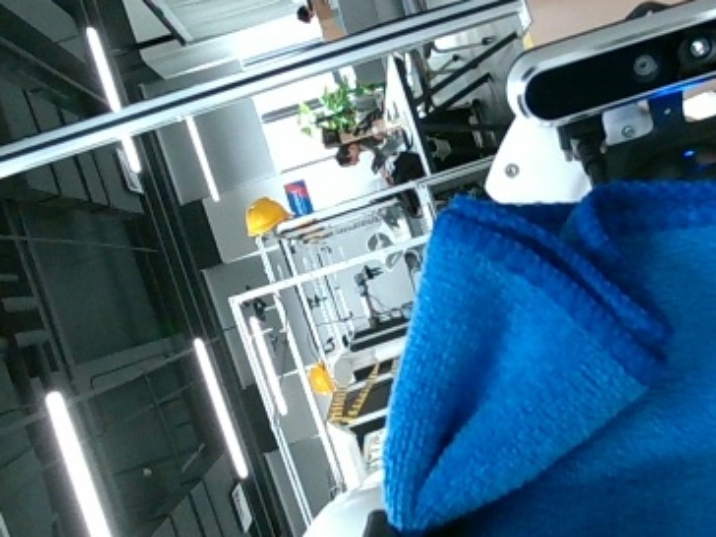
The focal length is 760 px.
**Question:** Roughly how far is the spot at [699, 126] from the spot at [646, 335] in the actual scene (cm)? Round it. Digits only.
**Answer:** 12

**Question:** Which is the closer of the two, the spot at [606, 38] or the spot at [683, 394]?
**Answer:** spot at [683, 394]

**Question:** How far is the spot at [646, 335] from where the picture was taken (cm)? Round it. Digits only.
**Answer:** 14

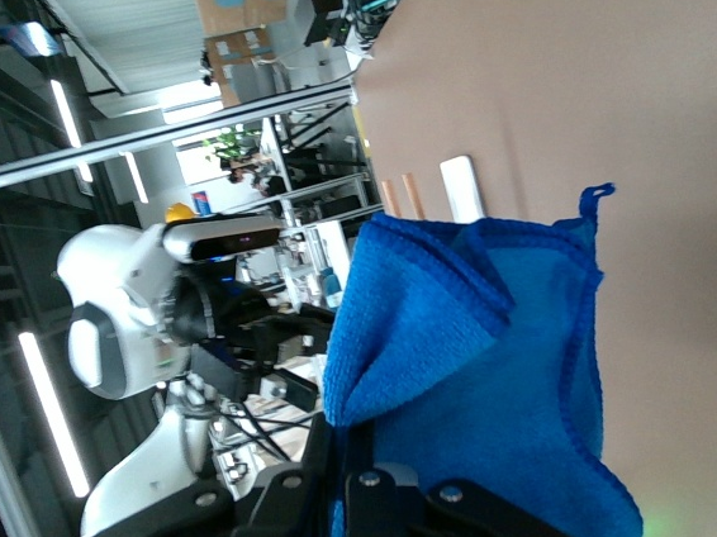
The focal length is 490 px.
**Question:** Roughly how far is the spot at [615, 181] from the spot at [446, 46] in the actual scene (cm)? Round it. Digits only.
**Answer:** 40

**Question:** Which is the closer of the two, the spot at [369, 118] or the spot at [650, 170]?
**Answer:** spot at [650, 170]

**Question:** How far is the spot at [471, 52] from where the picture was taken (cm)? Round it. Digits only.
**Answer:** 72

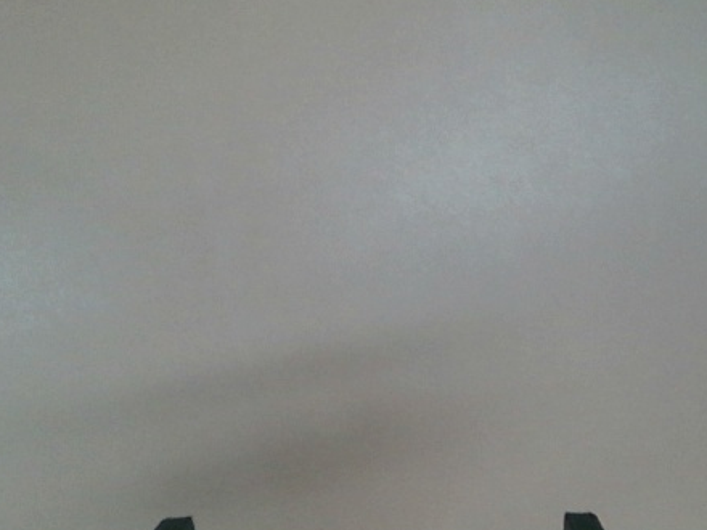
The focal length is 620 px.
**Question:** Roughly how far is the spot at [114, 95] from the spot at [701, 482] in the actual scene (cm)? Round it. Digits only.
**Answer:** 72

**Question:** How far is the spot at [500, 411] from where the picture was taken (cm)? Round it. Digits only.
**Answer:** 63

